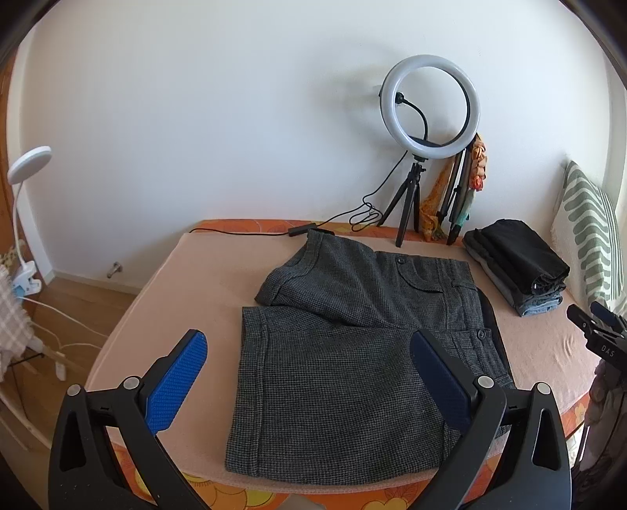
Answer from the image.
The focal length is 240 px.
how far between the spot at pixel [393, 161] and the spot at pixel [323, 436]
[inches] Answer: roughly 24 inches
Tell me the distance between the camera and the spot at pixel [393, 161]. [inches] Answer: roughly 22 inches
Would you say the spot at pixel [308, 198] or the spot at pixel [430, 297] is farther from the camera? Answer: the spot at pixel [308, 198]
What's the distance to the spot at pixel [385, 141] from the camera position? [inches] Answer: roughly 21 inches
